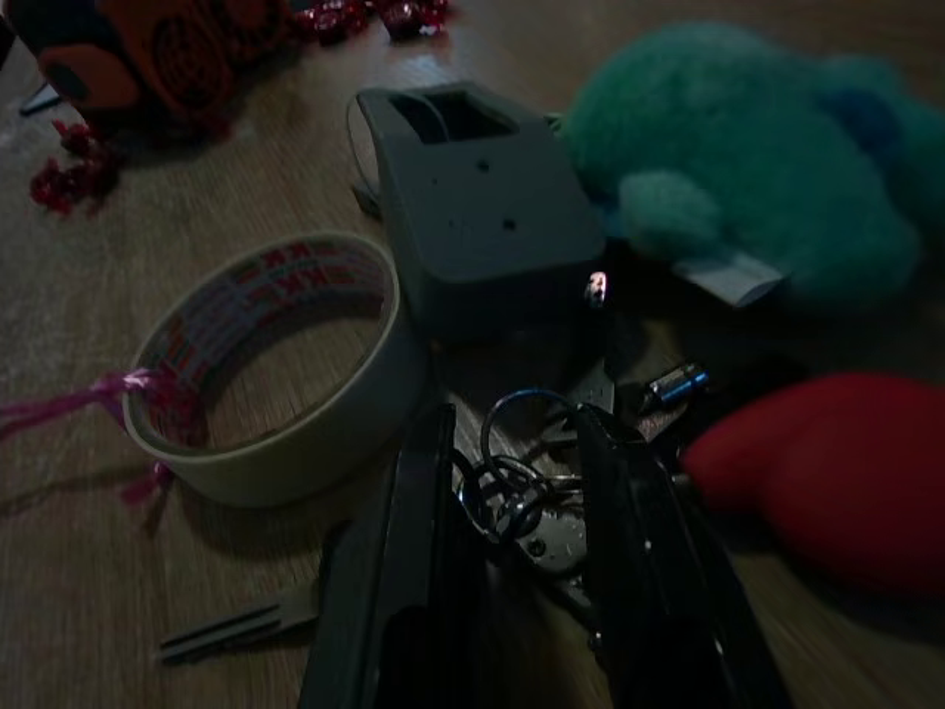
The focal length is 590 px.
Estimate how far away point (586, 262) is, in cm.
14.1
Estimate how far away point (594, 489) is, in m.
0.100
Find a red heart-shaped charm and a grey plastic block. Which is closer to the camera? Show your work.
Red heart-shaped charm: at (836, 474), depth ≈ 9.8 cm
Grey plastic block: at (474, 200), depth ≈ 14.5 cm
Comparison: 9.8 < 14.5
Closer to the camera: red heart-shaped charm
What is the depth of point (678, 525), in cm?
7.5
